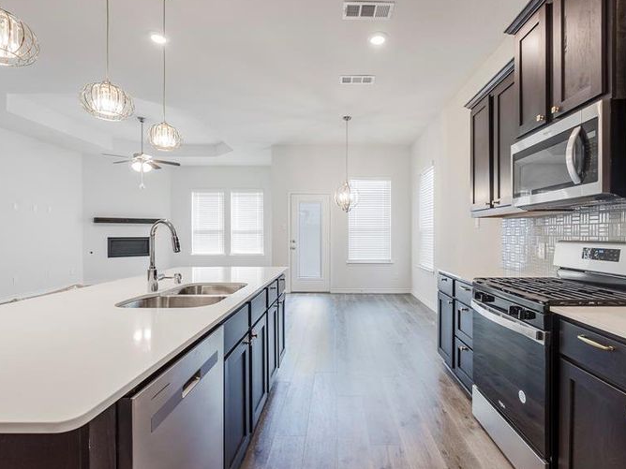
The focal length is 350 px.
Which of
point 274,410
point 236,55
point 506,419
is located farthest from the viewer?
point 236,55

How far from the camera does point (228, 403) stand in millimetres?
1628

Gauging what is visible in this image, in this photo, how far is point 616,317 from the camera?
132 cm

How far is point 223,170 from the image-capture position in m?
8.93

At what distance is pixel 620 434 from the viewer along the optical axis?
1.18 m

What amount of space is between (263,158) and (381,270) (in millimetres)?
3708

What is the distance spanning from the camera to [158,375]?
1.00 metres

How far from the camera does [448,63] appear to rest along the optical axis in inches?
137

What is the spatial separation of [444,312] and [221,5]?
3.07 metres

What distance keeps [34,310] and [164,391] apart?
1033 millimetres

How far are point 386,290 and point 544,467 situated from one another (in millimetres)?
5453

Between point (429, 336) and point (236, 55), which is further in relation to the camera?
point (429, 336)

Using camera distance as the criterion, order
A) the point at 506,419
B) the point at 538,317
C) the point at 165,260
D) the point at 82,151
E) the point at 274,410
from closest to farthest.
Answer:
the point at 538,317
the point at 506,419
the point at 274,410
the point at 82,151
the point at 165,260

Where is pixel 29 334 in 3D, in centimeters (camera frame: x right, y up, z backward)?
(-96, -34, -124)

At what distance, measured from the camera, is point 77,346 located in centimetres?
110

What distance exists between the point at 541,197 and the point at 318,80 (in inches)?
114

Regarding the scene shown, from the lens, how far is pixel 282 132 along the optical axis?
20.1ft

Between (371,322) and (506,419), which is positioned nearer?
(506,419)

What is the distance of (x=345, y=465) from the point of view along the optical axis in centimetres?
194

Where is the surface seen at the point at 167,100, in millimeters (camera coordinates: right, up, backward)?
(-1921, 1781, -4689)

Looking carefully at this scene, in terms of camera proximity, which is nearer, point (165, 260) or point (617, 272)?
point (617, 272)

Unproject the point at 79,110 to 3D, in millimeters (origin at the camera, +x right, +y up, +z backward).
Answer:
(-3933, 2096, -6034)

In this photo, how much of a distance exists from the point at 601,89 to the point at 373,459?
2165 millimetres
